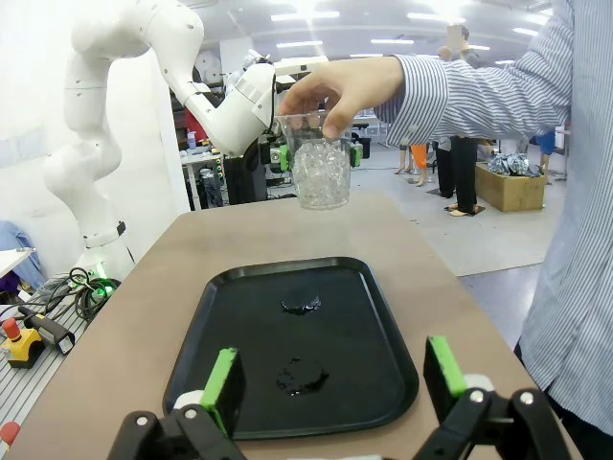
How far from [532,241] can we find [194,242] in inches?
109.72

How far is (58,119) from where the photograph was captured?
1.741 meters

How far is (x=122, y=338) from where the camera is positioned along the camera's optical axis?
1.442 feet

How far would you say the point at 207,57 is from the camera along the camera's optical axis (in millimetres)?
5420

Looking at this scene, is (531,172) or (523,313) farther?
(531,172)

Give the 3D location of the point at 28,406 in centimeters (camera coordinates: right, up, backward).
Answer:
(-50.3, -30.6, -44.8)

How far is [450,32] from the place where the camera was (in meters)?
2.689

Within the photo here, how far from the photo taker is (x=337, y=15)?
478.7 centimetres

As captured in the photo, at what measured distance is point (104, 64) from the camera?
64.4 centimetres

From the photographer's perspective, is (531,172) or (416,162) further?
(416,162)

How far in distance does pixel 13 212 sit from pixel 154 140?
4.276 feet

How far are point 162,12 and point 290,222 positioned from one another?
528 mm

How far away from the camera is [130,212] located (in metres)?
1.931

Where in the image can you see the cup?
[319,170]

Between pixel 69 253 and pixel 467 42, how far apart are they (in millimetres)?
3711

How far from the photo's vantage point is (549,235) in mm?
2535

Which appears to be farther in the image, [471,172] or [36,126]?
[471,172]

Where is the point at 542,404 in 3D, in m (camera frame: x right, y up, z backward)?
(0.071, -0.048, -0.076)
